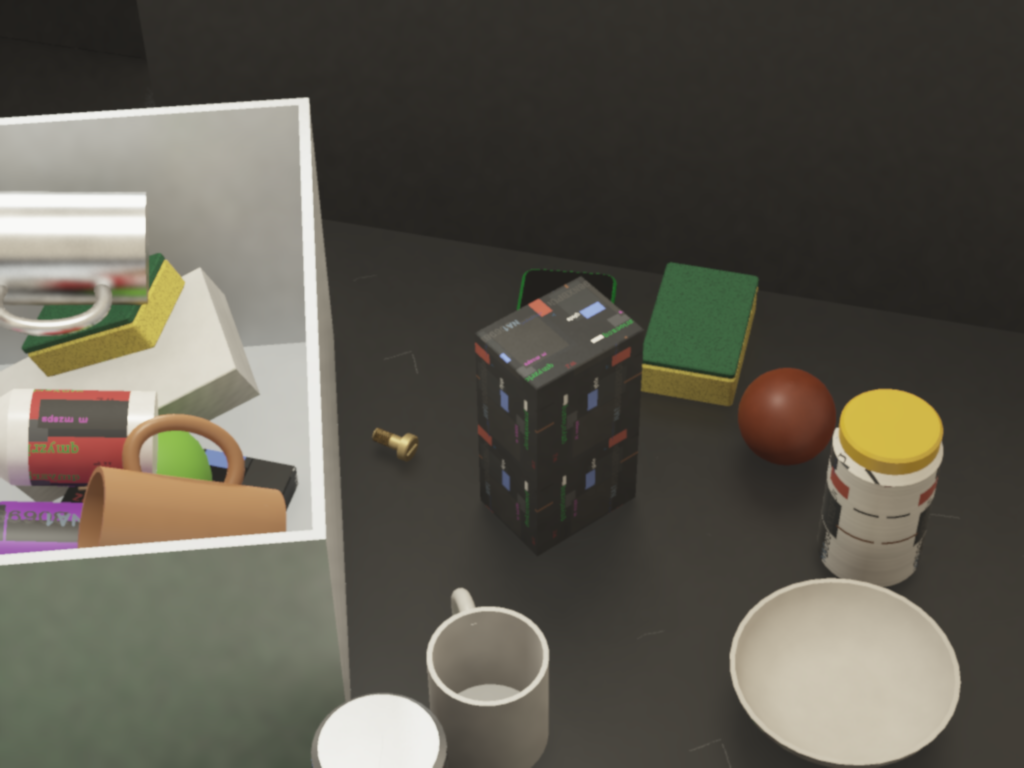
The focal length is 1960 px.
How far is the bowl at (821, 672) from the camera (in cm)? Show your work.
Physical size ≈ 13.7 cm
Opposite edges: (731, 672), (958, 672)
Apparent size = 958 - 731 = 227 px
Depth = focal length · physical size / apparent size = 1960 · 13.7 / 227 = 118.3 cm
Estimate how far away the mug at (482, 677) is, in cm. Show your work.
Physical size ≈ 7.0 cm
Opposite edges: (428, 677), (548, 677)
Apparent size = 548 - 428 = 120 px
Depth = focal length · physical size / apparent size = 1960 · 7.0 / 120 = 114.3 cm
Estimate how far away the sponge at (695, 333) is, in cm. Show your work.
Physical size ≈ 7.1 cm
Opposite edges: (649, 325), (746, 342)
Apparent size = √((746 - 649)² + (342 - 325)²) = 98 px
Depth = focal length · physical size / apparent size = 1960 · 7.1 / 98 = 142.0 cm
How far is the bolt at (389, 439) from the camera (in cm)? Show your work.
Physical size ≈ 3.2 cm
Opposite edges: (374, 433), (415, 450)
Apparent size = √((415 - 374)² + (450 - 433)²) = 44 px
Depth = focal length · physical size / apparent size = 1960 · 3.2 / 44 = 142.5 cm
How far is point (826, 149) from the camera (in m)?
1.678
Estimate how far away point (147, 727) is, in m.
1.131
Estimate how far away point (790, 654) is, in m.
1.235
